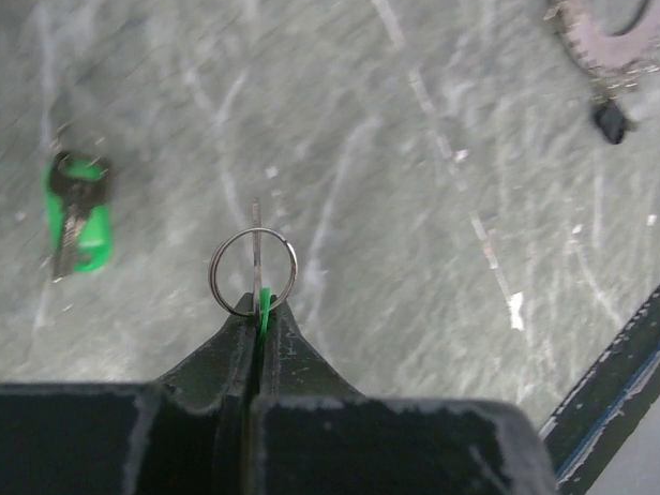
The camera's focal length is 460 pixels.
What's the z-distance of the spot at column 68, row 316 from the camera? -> 18.9cm
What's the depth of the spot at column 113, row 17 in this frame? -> 17.7cm
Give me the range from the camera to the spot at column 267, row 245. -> 23.3cm
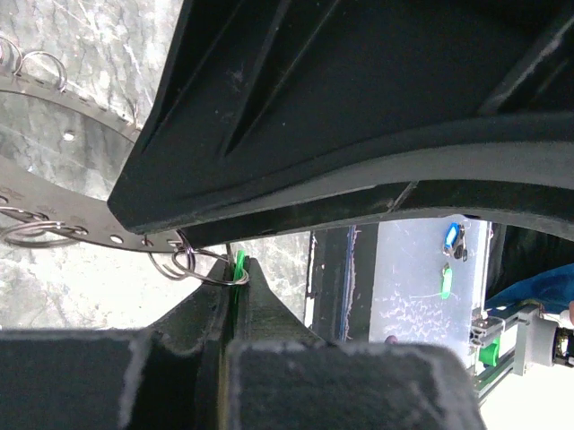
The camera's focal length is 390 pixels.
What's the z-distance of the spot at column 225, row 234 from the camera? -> 11.2cm
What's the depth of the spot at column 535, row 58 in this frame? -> 4.9cm
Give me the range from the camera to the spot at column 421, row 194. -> 9.2cm
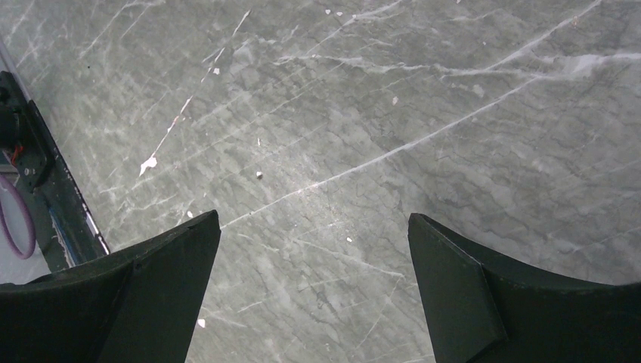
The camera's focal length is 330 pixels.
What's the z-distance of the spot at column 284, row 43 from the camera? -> 27.7cm
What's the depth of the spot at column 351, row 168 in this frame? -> 24.9cm
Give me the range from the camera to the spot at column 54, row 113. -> 44.9cm
